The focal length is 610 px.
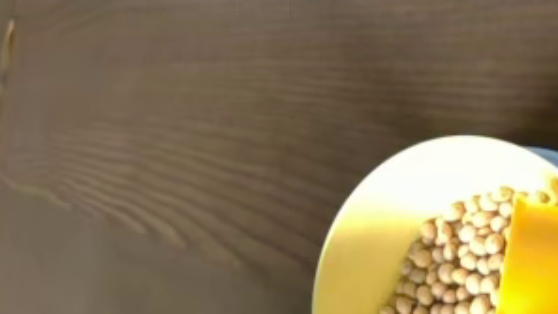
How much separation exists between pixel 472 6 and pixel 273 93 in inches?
5.99

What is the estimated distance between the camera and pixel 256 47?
43.1cm

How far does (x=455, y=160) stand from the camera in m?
0.201

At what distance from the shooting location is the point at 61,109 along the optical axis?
68.8cm

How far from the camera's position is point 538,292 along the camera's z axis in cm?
17.1

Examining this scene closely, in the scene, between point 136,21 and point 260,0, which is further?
point 136,21

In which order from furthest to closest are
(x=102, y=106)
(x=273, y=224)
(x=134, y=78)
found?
(x=102, y=106)
(x=134, y=78)
(x=273, y=224)

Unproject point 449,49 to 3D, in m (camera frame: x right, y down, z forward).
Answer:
(0.086, -0.054, 0.304)

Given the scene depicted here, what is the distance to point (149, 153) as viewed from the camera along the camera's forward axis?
524 millimetres

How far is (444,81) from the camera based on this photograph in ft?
0.992

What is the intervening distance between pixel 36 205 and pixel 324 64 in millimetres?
458

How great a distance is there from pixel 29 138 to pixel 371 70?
53.5 centimetres

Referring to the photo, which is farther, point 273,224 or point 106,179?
point 106,179

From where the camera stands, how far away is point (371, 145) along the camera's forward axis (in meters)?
0.334

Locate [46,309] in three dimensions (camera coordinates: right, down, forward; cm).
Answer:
(-23.8, 15.7, 64.2)

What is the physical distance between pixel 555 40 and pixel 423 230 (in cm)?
10.6

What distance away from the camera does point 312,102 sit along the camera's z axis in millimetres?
376

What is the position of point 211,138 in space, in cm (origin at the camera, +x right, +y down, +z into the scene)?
(-4.8, -1.3, 45.7)

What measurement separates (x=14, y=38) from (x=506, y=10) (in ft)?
2.390

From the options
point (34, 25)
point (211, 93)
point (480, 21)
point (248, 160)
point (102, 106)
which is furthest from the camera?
point (34, 25)

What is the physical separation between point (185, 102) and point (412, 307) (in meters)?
0.305

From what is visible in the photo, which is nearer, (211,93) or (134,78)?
(211,93)

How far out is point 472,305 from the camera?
0.211 meters
